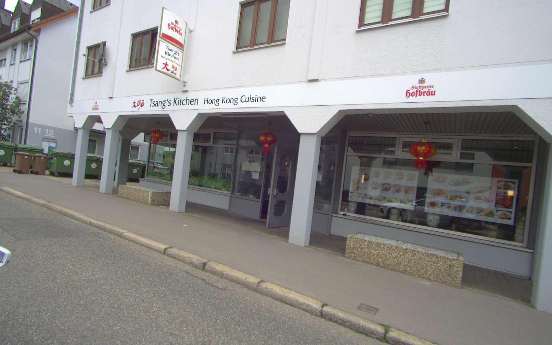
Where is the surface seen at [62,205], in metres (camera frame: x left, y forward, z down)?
(5.66, 7.49, 0.65)

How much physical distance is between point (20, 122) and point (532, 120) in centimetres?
2588

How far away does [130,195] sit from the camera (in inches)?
392

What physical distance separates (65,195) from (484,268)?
11978 millimetres

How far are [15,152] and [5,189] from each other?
1122cm

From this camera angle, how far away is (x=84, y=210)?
7299 mm

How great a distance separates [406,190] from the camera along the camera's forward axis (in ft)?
25.2

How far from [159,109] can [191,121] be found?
1.60m

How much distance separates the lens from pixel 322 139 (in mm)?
6481

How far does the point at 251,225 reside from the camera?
27.2 feet

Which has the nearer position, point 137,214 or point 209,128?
point 137,214

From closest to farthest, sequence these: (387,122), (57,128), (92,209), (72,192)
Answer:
(387,122)
(92,209)
(72,192)
(57,128)

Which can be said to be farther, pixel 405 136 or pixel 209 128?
pixel 209 128

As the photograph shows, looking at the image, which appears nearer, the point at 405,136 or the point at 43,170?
the point at 405,136

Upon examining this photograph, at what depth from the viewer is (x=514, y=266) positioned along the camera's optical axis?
623 centimetres

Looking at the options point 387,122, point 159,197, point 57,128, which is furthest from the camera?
point 57,128

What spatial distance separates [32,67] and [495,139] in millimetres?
25008

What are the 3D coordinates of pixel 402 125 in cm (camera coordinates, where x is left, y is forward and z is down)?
(-338, 765, -142)

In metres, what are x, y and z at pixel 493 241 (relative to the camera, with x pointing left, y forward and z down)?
(-5.03, 6.59, 1.37)

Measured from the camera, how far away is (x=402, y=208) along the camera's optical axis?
25.2 ft

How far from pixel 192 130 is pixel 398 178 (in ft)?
20.2

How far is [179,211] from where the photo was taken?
8606 millimetres

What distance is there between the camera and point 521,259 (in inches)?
243
